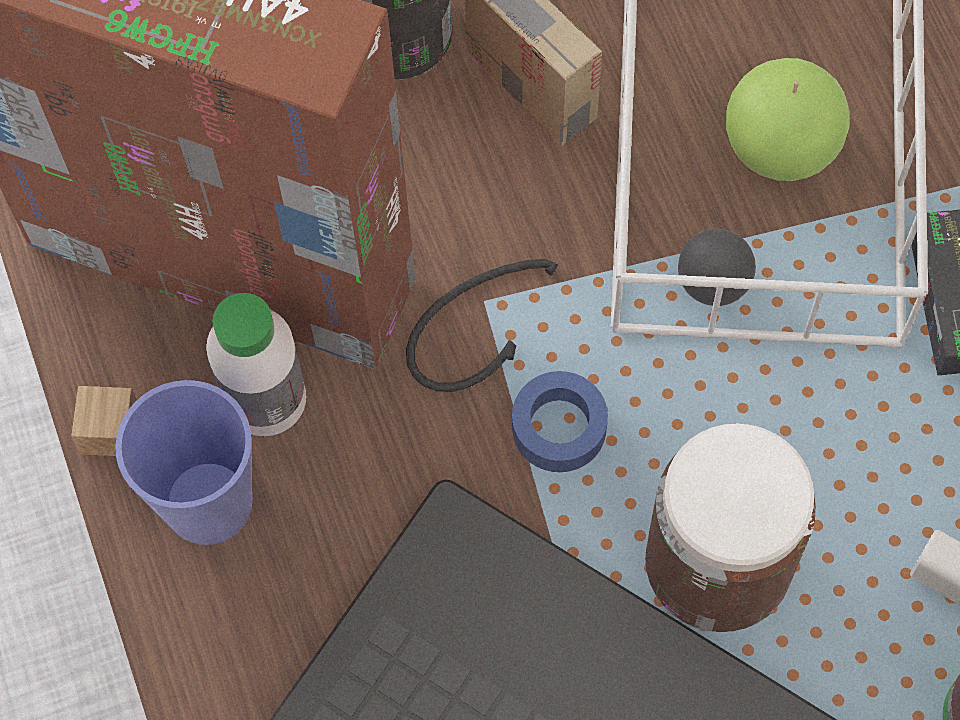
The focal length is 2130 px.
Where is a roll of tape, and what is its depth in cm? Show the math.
Position in the image: (559, 391)
Endpoints: (560, 371), (560, 471)
Size in pixels = 471 − 371 = 100 px
Actual size ≈ 5.5 cm
Distance from the camera = focal length × actual size ÷ size in pixels = 2130 × 5.5 ÷ 100 = 117.2 cm
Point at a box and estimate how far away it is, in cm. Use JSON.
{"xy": [215, 154], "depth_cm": 99.9}
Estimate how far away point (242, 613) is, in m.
1.131
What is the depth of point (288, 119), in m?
0.934
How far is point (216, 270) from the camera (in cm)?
113.6
